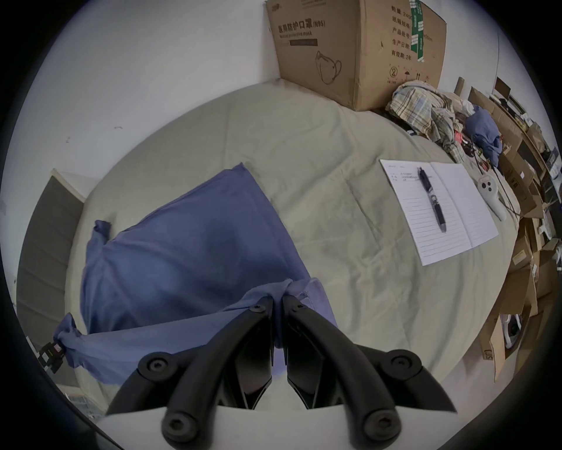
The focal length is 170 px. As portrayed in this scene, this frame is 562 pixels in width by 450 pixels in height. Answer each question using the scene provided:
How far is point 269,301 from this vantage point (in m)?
0.10

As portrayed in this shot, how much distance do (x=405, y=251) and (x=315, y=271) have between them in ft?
0.45

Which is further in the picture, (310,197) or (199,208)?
(199,208)

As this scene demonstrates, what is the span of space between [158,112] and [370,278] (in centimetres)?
105.5

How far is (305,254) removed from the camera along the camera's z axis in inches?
8.45

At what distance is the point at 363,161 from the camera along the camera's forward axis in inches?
10.98

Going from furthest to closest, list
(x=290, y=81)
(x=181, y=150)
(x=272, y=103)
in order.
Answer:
(x=290, y=81)
(x=272, y=103)
(x=181, y=150)

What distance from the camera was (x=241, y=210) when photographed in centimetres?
26.4

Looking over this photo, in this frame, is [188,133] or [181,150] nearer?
[181,150]

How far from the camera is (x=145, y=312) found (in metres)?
0.20

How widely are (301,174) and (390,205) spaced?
161mm

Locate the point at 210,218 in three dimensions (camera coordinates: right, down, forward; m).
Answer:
(-0.118, -0.011, 0.266)

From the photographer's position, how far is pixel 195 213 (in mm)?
278

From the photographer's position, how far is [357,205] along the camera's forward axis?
0.24 metres

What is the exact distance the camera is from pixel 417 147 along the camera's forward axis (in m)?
0.29

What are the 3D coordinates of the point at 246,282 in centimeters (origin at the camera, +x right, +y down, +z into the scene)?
(-4.5, 7.5, 20.7)

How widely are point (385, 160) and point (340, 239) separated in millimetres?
205

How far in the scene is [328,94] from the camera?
44.8 cm

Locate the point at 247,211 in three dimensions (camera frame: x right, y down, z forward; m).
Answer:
(-0.053, -0.021, 0.260)

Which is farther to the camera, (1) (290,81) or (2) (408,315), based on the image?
(1) (290,81)

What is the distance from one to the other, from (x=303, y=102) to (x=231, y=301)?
1.874ft

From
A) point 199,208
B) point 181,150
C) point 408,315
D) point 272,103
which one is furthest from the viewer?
point 272,103

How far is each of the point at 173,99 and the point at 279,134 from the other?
70.7 cm
